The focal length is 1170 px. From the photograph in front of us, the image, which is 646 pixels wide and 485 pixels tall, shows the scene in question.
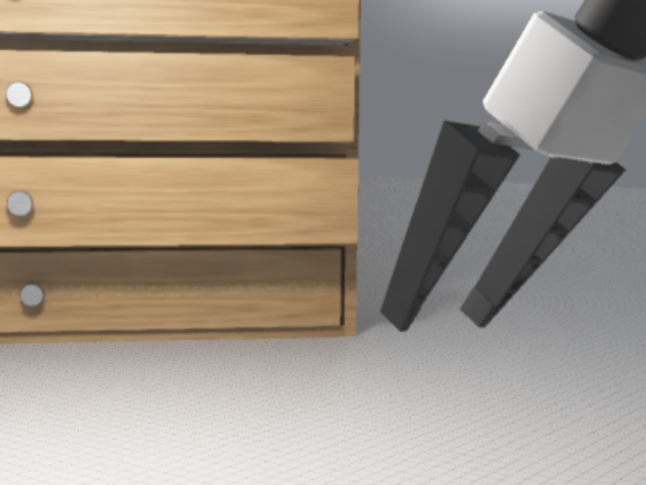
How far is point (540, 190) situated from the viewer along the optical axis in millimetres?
646

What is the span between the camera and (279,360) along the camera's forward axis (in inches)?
50.57

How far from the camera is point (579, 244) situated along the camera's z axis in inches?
99.40

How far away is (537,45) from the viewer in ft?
1.86

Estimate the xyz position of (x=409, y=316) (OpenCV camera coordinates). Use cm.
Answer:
(4.6, 3.9, 61.5)

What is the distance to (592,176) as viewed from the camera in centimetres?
65.7

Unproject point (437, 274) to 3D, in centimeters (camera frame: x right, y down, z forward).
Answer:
(5.9, 1.7, 60.4)

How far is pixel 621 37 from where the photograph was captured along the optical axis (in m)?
0.56

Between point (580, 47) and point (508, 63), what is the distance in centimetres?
4.1

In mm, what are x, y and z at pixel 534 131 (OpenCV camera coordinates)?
(102, -53, 568)

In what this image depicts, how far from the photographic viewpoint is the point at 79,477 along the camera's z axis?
0.86 meters

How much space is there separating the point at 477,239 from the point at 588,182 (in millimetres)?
1960

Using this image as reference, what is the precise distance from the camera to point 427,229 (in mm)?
586

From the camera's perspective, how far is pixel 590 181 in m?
0.66
